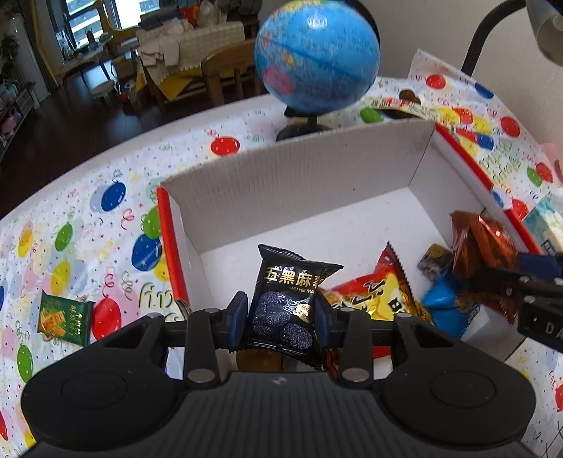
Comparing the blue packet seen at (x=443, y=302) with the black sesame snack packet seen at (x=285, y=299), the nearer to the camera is the black sesame snack packet.
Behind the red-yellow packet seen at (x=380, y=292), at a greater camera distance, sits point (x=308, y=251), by 9.3 centimeters.
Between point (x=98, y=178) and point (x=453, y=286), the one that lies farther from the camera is point (x=98, y=178).
